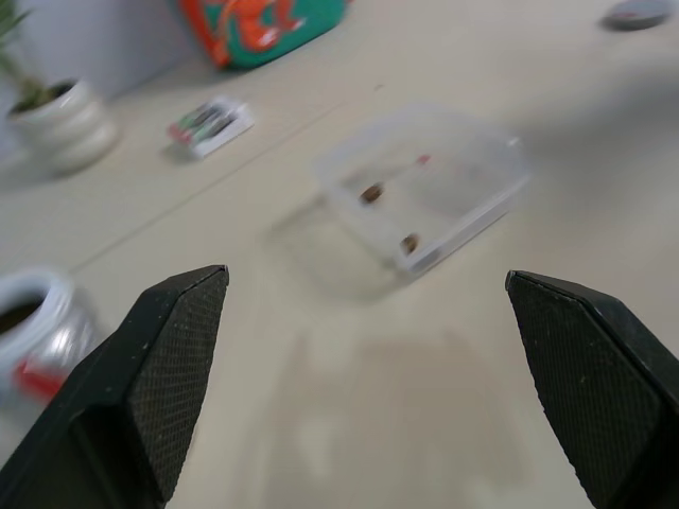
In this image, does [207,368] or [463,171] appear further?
[463,171]

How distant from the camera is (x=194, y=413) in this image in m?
0.078

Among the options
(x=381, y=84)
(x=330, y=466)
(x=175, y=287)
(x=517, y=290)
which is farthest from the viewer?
(x=381, y=84)

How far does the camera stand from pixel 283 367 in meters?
0.223

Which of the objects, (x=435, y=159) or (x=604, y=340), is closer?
(x=604, y=340)

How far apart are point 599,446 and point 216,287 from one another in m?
0.080

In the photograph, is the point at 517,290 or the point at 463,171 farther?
the point at 463,171

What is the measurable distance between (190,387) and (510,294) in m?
0.076

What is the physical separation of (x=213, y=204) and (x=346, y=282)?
16.6 cm

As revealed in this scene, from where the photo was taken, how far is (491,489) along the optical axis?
6.08 inches

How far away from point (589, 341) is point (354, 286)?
18.0 cm

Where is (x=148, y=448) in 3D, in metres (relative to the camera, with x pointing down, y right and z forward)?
(0.028, -0.028, 0.061)

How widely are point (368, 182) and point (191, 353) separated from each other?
0.808ft

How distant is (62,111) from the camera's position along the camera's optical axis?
46.7cm

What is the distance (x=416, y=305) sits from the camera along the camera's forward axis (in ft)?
0.744

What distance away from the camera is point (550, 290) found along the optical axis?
0.085 m

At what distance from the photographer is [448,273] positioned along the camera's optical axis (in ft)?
0.773

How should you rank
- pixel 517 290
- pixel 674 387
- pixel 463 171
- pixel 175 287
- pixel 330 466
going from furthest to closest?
1. pixel 463 171
2. pixel 330 466
3. pixel 517 290
4. pixel 175 287
5. pixel 674 387

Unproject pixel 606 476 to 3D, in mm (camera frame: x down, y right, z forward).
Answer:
(36, 43, 67)

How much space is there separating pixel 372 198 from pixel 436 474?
18.0 centimetres

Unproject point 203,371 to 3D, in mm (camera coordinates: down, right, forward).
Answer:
(23, -27, 83)

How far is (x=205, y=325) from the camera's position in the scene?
0.086 meters

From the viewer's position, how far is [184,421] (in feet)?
0.240
